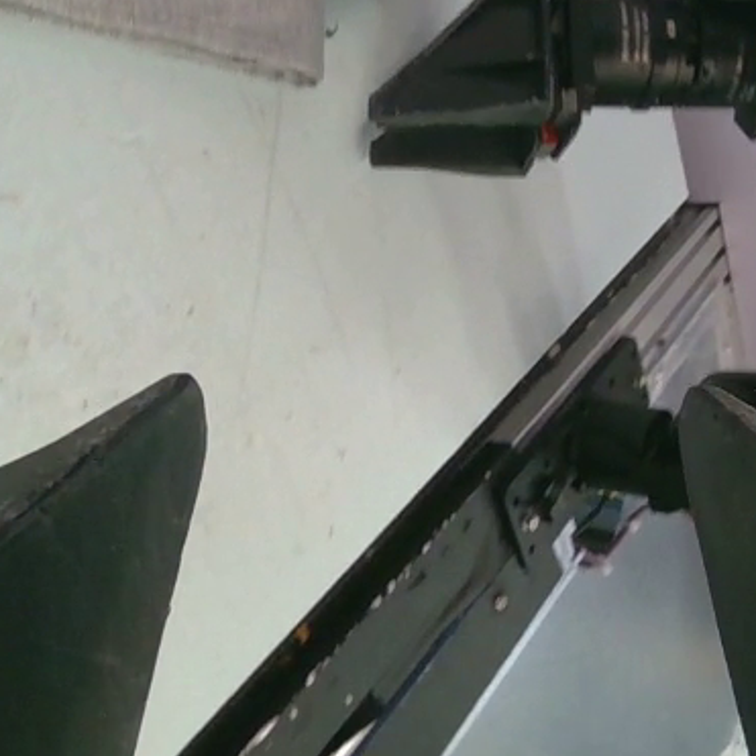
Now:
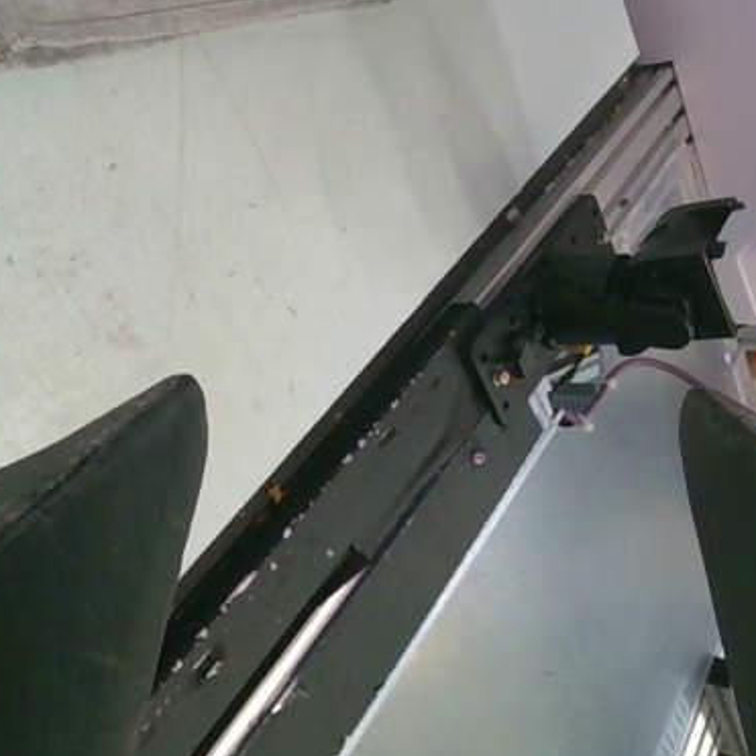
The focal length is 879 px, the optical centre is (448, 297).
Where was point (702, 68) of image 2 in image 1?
[748, 214]
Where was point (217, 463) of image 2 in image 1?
[252, 608]
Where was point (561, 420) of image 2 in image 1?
[581, 561]
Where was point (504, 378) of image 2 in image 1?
[533, 522]
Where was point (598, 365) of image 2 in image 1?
[622, 505]
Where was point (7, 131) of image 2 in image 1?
[98, 277]
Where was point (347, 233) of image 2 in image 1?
[400, 375]
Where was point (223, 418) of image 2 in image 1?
[263, 562]
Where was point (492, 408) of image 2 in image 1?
[518, 552]
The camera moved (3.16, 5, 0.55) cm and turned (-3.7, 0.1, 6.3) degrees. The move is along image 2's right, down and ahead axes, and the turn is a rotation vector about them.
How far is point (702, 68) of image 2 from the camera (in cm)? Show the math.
Match in image 1: (748, 214)
Lens distortion: small
Without the rotation = (748, 214) rotated by (3.7, -0.1, -6.3) degrees = (735, 124)
Parallax in y = 124 − 68 = 56 px
Pixels from centre = 124 − 297 = -173 px
Depth = (focal length × move down − pixels from centre × move ahead) ÷ parallax = (879 × 5 − (-173) × 0.55) ÷ 56 = (4395 − (-95.15)) ÷ 56 = 4490.15 ÷ 56 = 80.2 cm
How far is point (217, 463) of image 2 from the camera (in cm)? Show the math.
Match in image 1: (252, 608)
Lens distortion: small
Without the rotation = (252, 608) rotated by (3.7, -0.1, -6.3) degrees = (286, 565)
Parallax in y = 565 − 463 = 102 px
Pixels from centre = 565 − 297 = 268 px
Depth = (focal length × move down − pixels from centre × move ahead) ÷ parallax = (879 × 5 − 268 × 0.55) ÷ 102 = (4395 − 147.4) ÷ 102 = 4247.6 ÷ 102 = 41.6 cm
